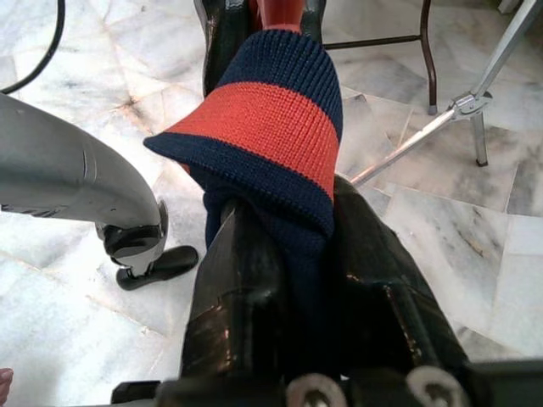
true distance point column 35, row 109 to point column 53, row 97 (cm):
92.8
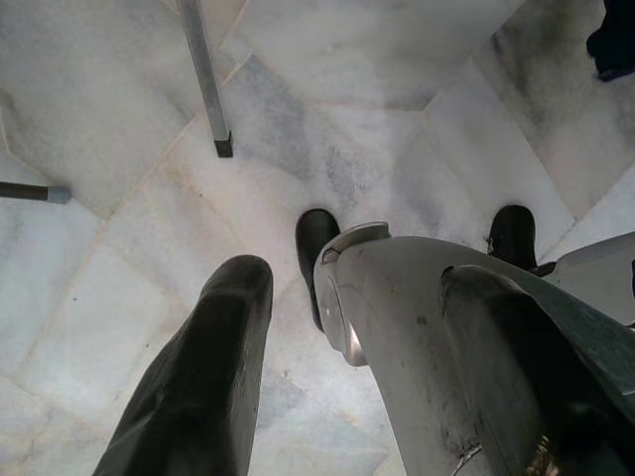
true distance point column 117, row 240 to point column 206, row 297 (cm):
60.8
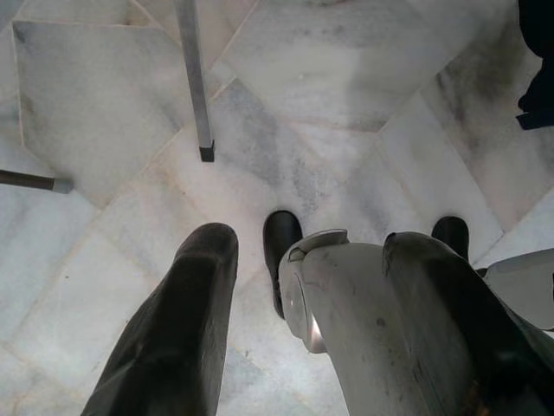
true distance point column 328, row 82 to point column 63, row 42 (cm):
46.6
